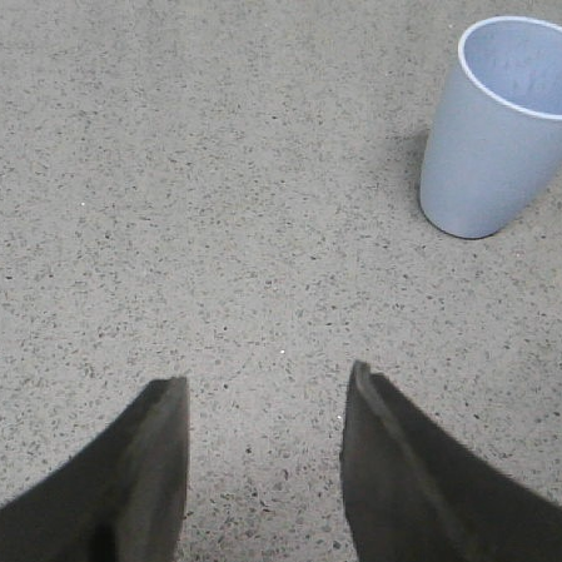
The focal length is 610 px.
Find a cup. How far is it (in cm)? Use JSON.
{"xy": [531, 86], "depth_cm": 33.8}
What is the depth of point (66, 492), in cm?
7.6
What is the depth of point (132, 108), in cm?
40.7
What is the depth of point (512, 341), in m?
0.33
